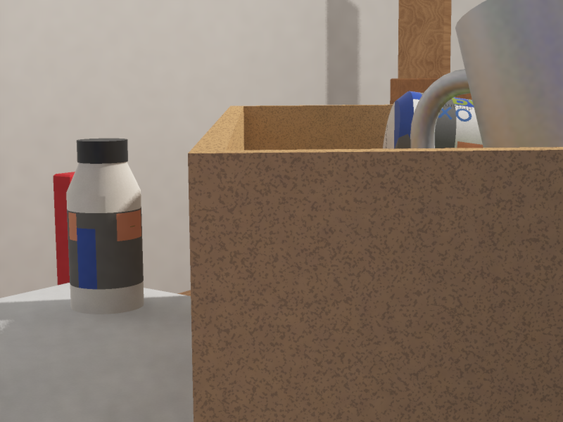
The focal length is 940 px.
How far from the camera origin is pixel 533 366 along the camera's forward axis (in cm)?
22.2

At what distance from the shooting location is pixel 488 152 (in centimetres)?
21.5

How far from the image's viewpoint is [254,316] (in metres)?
0.219

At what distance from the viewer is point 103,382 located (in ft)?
1.408

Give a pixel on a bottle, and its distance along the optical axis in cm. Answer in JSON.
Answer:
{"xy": [105, 230], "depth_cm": 54.7}

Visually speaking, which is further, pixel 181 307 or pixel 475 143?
pixel 181 307

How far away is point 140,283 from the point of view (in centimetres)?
56.7

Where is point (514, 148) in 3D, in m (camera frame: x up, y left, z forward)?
(0.015, -0.054, 0.220)

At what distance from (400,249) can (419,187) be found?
15mm

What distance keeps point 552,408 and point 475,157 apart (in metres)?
0.063

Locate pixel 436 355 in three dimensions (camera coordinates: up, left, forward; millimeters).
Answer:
(-34, -37, 221)

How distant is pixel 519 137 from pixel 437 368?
12.9cm

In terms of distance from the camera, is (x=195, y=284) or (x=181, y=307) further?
(x=181, y=307)

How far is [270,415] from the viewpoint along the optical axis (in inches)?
8.75

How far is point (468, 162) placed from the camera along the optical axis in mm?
215

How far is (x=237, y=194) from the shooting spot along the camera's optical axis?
21.5cm

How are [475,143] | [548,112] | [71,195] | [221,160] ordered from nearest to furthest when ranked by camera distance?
[221,160]
[548,112]
[475,143]
[71,195]
